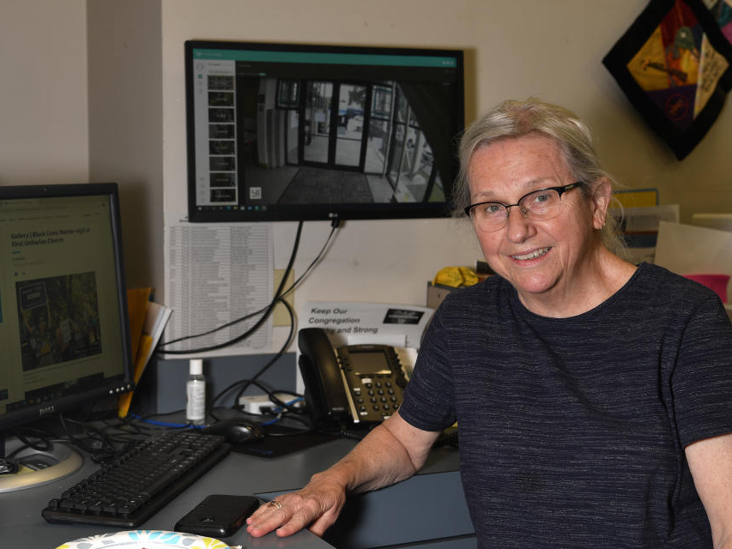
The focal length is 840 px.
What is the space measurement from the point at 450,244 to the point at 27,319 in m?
1.09

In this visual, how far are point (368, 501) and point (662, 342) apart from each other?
0.59 meters

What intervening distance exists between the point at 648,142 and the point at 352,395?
4.06ft

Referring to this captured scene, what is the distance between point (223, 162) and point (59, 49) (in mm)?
664

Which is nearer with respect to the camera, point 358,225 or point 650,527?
point 650,527

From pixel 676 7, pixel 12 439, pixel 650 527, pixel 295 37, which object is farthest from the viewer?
pixel 676 7

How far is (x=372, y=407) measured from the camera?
1.82 meters

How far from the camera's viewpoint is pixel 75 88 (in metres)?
2.26

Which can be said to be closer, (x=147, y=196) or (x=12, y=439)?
(x=12, y=439)

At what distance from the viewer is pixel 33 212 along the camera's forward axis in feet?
4.95

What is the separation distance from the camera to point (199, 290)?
198 cm

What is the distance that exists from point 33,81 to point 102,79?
19cm

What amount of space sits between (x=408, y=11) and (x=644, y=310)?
3.63 feet

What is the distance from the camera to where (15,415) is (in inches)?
57.7

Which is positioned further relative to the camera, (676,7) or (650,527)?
(676,7)

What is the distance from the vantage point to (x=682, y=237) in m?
2.34

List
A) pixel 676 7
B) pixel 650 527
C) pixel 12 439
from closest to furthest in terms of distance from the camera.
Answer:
pixel 650 527
pixel 12 439
pixel 676 7

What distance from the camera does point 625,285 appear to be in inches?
53.7

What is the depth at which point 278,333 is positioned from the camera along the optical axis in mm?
2057

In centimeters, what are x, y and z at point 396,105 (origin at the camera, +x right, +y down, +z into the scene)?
(8, -41, 205)

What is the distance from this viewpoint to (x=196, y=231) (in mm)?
1963

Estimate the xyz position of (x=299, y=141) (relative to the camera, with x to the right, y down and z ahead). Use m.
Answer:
(-0.15, -0.31, 1.97)

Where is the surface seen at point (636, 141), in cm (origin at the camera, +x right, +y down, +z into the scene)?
(79, -39, 243)
